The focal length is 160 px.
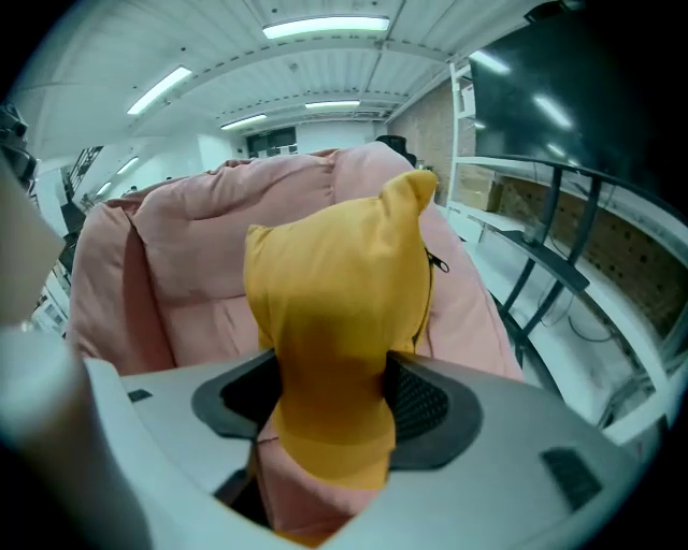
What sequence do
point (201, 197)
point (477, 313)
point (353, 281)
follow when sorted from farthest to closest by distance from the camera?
point (201, 197) → point (477, 313) → point (353, 281)

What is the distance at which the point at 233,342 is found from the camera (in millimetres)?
235

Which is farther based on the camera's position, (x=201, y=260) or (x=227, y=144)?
(x=227, y=144)

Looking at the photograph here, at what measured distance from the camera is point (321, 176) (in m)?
0.253

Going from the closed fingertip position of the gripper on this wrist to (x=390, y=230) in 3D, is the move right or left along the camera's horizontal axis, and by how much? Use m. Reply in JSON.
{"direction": "right", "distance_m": 0.033}

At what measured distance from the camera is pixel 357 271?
0.068 m

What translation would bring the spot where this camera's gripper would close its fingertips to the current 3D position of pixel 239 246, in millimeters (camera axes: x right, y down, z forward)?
(-136, -94, 114)

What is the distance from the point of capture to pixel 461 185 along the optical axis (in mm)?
1154

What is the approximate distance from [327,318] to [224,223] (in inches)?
9.10

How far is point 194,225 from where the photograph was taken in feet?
0.634

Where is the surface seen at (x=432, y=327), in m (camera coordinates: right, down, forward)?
(0.126, 0.069, 0.184)

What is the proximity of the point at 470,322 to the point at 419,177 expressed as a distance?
18.0 centimetres

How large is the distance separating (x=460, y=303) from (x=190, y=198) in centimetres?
40.0

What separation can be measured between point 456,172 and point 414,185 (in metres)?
1.791

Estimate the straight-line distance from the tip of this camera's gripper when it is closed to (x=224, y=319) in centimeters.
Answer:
22.5

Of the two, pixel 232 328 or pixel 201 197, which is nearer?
pixel 201 197

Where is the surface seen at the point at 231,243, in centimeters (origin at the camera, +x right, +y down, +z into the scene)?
(-15.3, -4.5, 21.5)

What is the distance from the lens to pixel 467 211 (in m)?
1.158

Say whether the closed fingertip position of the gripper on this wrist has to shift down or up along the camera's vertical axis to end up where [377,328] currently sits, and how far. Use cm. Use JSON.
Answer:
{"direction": "up", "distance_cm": 3.0}

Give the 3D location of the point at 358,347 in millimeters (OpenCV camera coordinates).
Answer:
(10, 31, 65)

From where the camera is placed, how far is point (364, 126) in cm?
362.7

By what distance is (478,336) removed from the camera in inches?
5.85

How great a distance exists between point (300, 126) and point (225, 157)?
2.300 meters

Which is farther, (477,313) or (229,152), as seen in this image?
(229,152)

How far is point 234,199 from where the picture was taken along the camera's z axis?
204mm

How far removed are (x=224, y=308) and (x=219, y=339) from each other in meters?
0.054

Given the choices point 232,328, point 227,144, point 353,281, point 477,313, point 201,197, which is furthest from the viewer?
point 227,144
